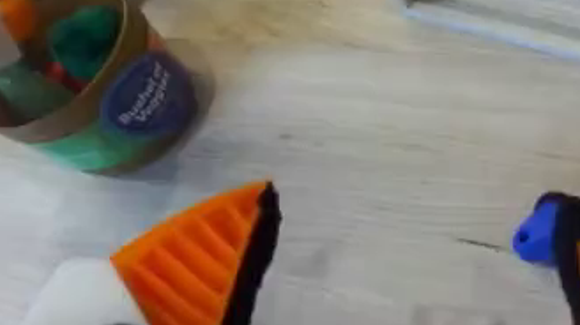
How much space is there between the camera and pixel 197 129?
537mm

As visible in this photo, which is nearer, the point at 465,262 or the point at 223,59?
the point at 465,262

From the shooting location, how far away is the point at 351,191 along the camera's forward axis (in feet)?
1.447

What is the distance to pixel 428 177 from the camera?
0.417 m

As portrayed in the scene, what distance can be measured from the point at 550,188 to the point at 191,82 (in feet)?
1.039

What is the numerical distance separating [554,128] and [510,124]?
2.9 cm

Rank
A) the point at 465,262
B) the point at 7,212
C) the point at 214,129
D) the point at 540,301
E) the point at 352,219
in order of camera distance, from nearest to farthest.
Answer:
the point at 540,301 < the point at 465,262 < the point at 352,219 < the point at 214,129 < the point at 7,212

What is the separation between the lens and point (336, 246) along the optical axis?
16.76 inches

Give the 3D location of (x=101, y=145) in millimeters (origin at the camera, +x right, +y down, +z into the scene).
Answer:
(-133, -12, 495)

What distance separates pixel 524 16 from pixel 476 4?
1.48 inches

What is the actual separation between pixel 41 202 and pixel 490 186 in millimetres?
379

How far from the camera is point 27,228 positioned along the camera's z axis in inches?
22.59

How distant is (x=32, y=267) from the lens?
54.9 centimetres

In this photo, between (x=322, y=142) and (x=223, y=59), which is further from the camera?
(x=223, y=59)

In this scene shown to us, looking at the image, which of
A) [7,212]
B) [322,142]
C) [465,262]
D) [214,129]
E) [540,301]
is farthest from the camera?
[7,212]

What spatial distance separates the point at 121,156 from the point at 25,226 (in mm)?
123

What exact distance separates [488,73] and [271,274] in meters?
0.202

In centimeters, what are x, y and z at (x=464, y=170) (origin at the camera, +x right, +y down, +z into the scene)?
(11.2, 0.5, 40.7)

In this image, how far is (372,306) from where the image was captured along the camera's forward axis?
1.294 feet

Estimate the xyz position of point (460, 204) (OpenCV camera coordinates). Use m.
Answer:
(0.107, 0.026, 0.397)

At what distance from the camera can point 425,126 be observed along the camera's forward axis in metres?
0.437

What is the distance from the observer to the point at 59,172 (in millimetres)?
589

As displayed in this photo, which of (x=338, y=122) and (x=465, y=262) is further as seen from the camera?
(x=338, y=122)
